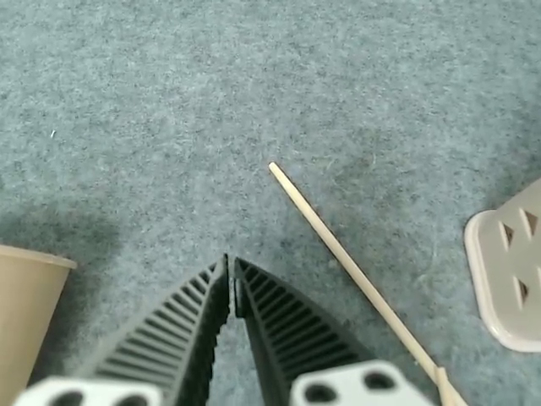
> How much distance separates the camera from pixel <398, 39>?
It's roughly 22.5 cm from the lens.
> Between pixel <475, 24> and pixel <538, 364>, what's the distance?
Roughly 18.9 cm in a straight line.
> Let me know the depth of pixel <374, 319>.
18.1 cm.
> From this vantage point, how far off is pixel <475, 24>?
Pixel <475, 24> sits about 23.0 cm away.
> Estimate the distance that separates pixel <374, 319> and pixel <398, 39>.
About 15.8 cm apart.
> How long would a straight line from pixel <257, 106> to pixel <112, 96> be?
Somewhere around 7.8 cm.
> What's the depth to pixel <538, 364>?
Estimated at 17.7 cm.
